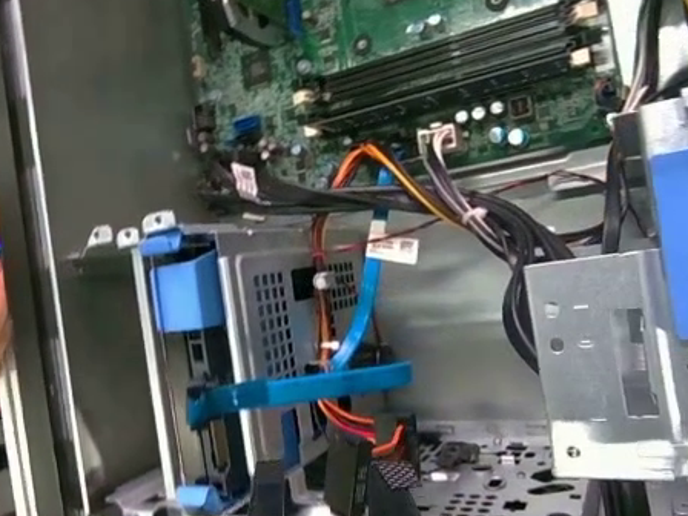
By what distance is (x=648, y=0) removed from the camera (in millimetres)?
287

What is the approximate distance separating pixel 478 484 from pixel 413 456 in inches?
3.20

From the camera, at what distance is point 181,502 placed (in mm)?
239

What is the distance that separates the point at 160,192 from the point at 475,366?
0.676 feet

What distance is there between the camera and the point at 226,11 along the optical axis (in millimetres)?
307

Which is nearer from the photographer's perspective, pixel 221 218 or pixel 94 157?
pixel 94 157

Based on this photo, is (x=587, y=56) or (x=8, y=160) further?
(x=587, y=56)

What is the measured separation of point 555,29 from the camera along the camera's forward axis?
300 millimetres

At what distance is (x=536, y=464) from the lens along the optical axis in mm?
303

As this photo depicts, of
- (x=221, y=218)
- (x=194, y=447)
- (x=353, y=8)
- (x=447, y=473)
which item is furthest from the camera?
(x=221, y=218)

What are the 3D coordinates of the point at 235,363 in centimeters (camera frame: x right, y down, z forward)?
(-4.3, 4.2, 24.1)

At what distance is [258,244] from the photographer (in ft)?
0.885

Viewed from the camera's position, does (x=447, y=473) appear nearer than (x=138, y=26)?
Yes

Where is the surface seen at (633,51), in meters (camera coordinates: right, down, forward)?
(0.137, -0.098, 0.300)

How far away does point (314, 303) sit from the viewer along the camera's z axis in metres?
0.305

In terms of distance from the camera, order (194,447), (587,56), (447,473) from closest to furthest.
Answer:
(194,447)
(587,56)
(447,473)

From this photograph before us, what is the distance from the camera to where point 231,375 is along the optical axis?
0.247 meters

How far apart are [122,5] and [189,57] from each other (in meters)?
0.067

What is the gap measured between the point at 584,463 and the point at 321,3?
0.289 metres

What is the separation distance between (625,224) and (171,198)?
0.241 m

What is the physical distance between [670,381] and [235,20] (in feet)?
0.834

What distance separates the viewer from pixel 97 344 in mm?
281

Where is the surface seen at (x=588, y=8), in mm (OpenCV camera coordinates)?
(110, -113, 284)
